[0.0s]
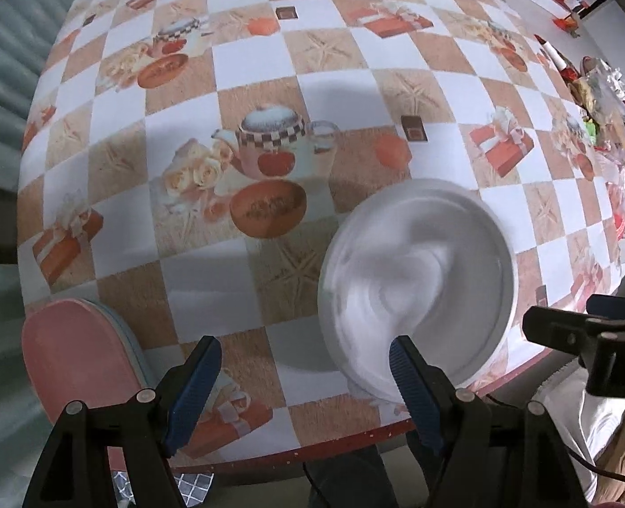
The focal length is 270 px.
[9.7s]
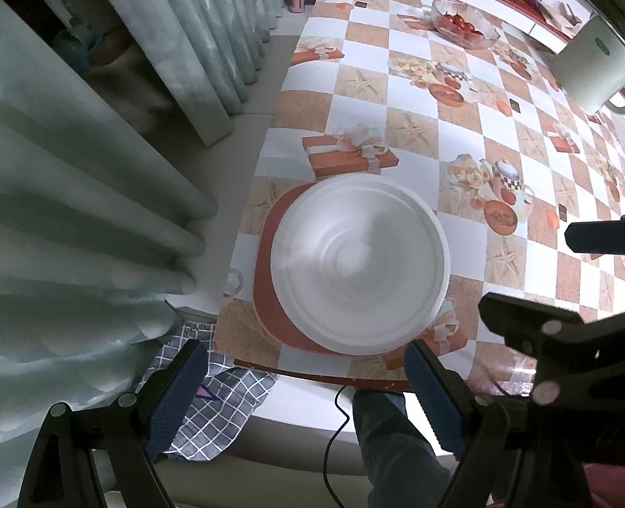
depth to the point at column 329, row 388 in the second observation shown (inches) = 30
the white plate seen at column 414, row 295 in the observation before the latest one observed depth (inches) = 7
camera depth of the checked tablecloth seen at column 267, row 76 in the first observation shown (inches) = 8
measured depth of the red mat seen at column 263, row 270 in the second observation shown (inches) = 9
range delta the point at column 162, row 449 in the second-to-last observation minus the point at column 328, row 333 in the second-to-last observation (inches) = -3
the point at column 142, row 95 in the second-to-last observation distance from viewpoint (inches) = 7
